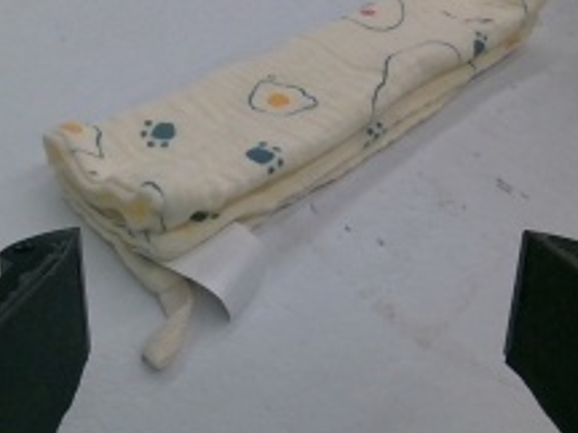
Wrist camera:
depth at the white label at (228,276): 7.9 in.
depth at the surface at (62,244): 3.7 in.
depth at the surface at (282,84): 10.4 in.
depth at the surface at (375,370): 7.9 in.
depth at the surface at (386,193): 10.2 in.
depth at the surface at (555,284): 3.7 in.
